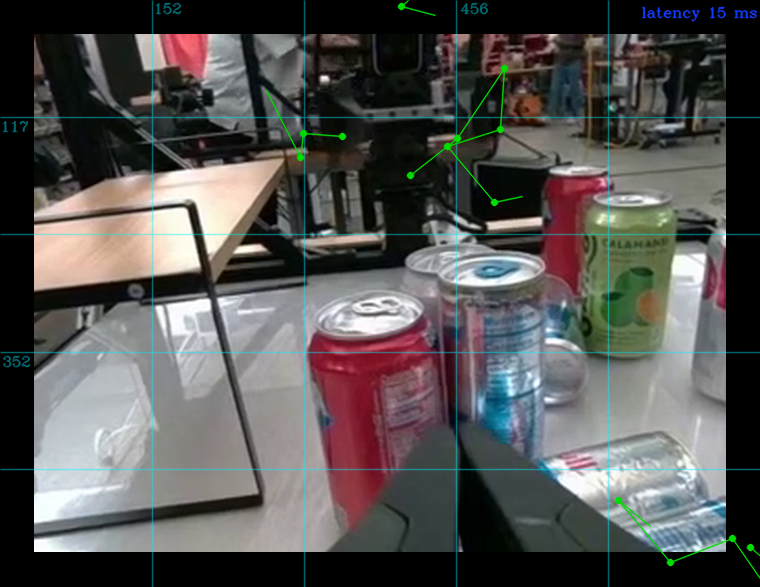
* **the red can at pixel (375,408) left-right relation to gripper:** Left
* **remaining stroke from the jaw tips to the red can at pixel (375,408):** 15.0 cm
